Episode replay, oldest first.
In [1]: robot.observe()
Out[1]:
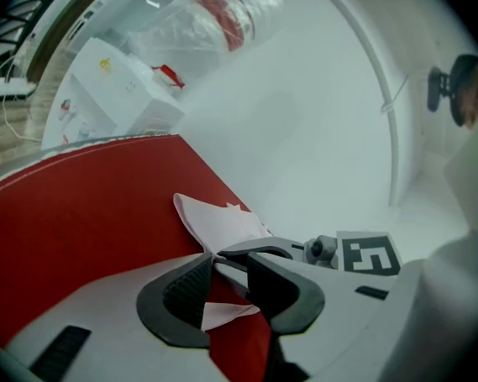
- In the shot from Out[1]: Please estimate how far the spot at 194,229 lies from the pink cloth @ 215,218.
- about 0.074 m
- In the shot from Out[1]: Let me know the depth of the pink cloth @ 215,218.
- about 0.238 m
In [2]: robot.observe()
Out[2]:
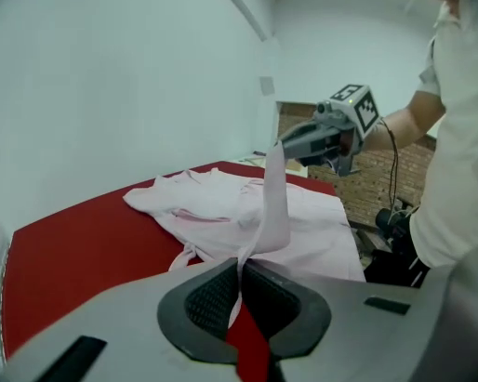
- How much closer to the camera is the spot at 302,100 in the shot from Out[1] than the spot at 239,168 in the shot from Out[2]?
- 0.399 m
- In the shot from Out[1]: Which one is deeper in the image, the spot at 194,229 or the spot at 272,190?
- the spot at 272,190
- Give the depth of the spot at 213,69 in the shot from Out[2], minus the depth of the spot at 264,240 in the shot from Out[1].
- 0.562 m
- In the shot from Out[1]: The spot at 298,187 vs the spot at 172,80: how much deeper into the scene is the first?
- about 0.449 m
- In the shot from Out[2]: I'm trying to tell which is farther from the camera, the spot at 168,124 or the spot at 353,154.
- the spot at 168,124
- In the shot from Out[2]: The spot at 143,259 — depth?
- about 0.211 m
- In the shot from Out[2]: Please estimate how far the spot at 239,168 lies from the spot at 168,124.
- about 0.479 m
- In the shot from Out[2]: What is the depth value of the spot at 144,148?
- about 0.526 m
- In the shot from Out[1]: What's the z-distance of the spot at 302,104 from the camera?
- about 0.500 m
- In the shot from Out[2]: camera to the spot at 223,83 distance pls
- about 0.854 m
